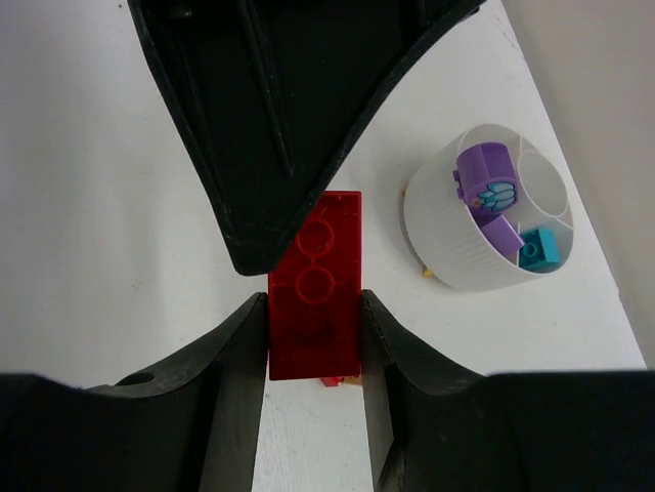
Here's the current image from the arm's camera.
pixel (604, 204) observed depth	59.4 cm
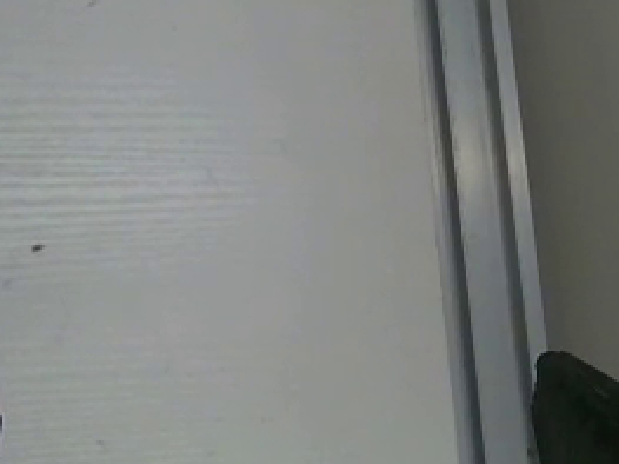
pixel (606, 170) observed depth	42.3 cm
